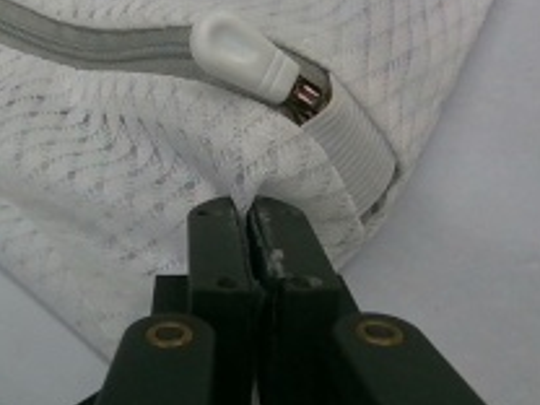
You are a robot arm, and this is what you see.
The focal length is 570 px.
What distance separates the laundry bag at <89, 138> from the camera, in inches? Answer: about 5.2in
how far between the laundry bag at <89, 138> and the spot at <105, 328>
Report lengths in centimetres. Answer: about 4.7cm
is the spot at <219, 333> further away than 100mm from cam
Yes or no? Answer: no
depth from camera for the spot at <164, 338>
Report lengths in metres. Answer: about 0.071m
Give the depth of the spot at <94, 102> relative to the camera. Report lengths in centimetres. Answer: about 13.8cm
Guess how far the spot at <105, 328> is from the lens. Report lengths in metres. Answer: about 0.113m
